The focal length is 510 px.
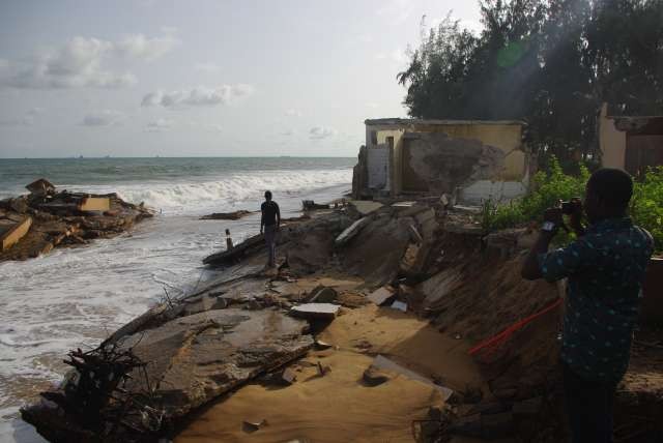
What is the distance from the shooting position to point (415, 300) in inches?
301

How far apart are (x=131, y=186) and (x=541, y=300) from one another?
35453 mm

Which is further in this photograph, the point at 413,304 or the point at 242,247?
the point at 242,247

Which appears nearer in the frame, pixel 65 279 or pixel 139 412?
pixel 139 412

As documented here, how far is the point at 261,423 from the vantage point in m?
4.57

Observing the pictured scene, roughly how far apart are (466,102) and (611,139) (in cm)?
1838

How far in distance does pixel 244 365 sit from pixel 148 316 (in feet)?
10.3

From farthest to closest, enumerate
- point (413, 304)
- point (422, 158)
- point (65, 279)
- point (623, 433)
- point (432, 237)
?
point (422, 158), point (65, 279), point (432, 237), point (413, 304), point (623, 433)

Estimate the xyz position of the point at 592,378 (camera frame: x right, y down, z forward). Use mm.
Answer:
(1344, 810, 2615)

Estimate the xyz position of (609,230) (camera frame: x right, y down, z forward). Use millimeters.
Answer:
(1411, 45, 2572)

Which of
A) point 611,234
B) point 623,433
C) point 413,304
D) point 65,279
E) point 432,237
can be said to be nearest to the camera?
point 611,234

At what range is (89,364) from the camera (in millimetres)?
4270

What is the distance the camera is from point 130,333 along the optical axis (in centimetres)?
750

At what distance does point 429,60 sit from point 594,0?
11.0m

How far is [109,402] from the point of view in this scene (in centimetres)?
445

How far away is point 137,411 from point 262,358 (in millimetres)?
1469

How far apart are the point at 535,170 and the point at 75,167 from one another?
186 ft

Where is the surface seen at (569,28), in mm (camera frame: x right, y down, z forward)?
(11966, -9724, 25516)

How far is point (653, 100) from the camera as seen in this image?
23.2 metres

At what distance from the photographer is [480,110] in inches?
1155

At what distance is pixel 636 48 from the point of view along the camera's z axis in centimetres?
2359

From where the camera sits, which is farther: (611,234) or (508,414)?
(508,414)

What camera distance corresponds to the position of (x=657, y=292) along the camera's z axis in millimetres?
4285
